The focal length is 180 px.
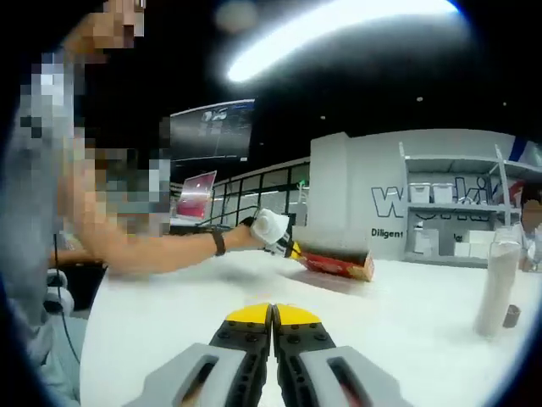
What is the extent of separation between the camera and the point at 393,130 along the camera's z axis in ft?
7.014

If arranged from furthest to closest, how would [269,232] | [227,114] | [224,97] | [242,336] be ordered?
1. [224,97]
2. [227,114]
3. [269,232]
4. [242,336]

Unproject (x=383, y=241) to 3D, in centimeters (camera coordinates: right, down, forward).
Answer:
(164.0, 32.3, 227.8)

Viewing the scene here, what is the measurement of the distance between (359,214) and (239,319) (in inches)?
112.73

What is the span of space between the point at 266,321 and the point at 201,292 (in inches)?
11.46

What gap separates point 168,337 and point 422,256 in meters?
2.165

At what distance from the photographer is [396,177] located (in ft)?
7.104

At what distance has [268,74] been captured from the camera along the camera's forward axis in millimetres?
1659

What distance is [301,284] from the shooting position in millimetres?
447

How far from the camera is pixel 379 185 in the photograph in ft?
7.770

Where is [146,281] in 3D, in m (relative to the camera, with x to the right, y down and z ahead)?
(-0.281, 0.137, 0.308)

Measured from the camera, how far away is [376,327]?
0.210 meters

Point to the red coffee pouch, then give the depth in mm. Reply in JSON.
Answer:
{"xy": [339, 264], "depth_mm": 460}

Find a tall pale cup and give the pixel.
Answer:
[498, 288]

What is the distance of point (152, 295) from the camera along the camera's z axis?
254 mm

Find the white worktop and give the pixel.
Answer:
(406, 339)

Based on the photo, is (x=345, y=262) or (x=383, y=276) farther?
(x=383, y=276)

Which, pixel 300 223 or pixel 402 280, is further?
pixel 300 223

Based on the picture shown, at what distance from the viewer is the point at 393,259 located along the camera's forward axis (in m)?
2.130

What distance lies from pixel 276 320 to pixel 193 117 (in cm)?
105.8
